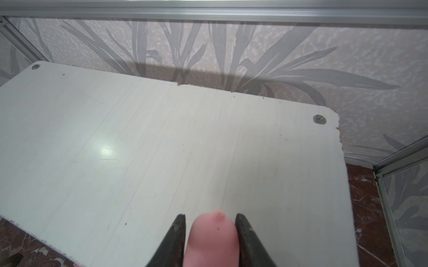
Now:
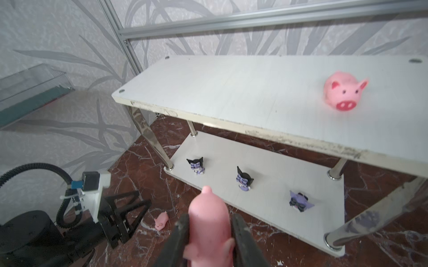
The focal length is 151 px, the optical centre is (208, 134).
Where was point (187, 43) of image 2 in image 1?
[90, 29]
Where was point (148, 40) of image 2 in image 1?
[33, 19]
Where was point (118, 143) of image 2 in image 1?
hidden
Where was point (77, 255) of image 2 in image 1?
moved
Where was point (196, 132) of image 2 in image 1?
hidden
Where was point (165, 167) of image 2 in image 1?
hidden
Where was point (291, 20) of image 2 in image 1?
[208, 15]
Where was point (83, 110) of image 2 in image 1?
out of view
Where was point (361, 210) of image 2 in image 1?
hidden
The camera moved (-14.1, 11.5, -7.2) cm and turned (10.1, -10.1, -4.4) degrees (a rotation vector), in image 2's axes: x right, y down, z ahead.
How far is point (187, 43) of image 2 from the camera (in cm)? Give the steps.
Match in image 1: (90, 29)
Lens distortion: small, but non-square pixels can throw off triangulation
Estimated depth ≈ 57.5 cm
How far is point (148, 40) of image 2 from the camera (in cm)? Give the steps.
Match in image 1: (33, 19)
Lens distortion: small, but non-square pixels can throw off triangulation
Estimated depth ≈ 64.3 cm
